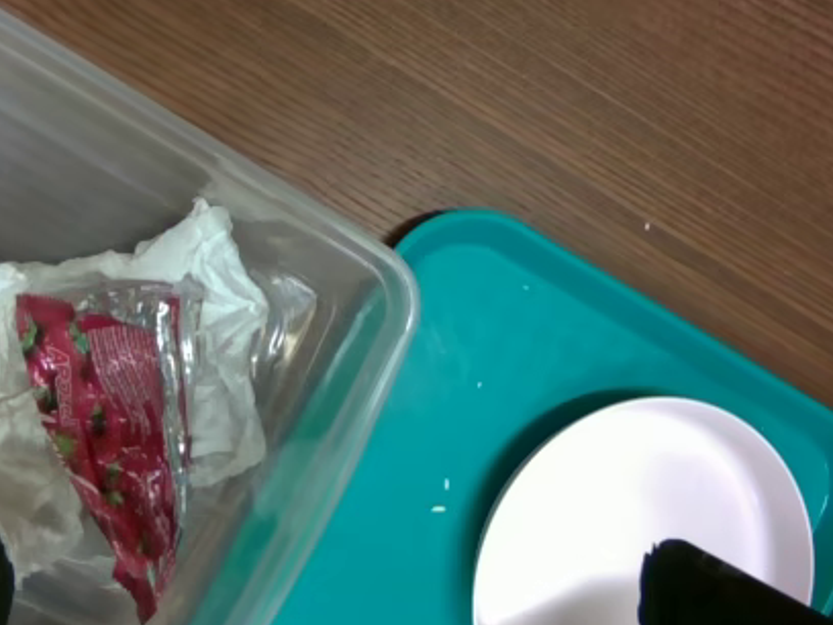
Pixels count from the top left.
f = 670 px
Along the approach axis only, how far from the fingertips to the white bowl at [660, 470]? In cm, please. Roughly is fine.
20 cm
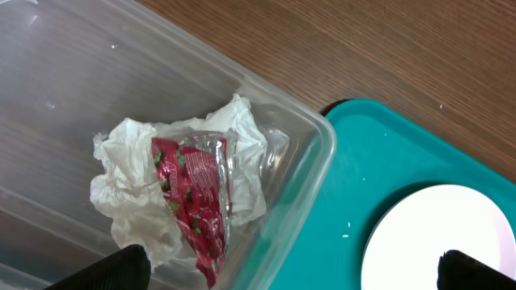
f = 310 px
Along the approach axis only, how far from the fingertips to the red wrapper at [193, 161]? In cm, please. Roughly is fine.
14 cm
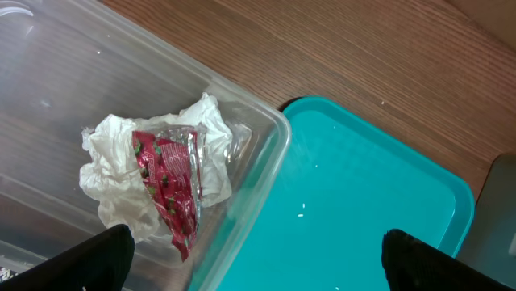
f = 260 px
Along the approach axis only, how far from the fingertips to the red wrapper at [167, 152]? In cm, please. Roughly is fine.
14 cm
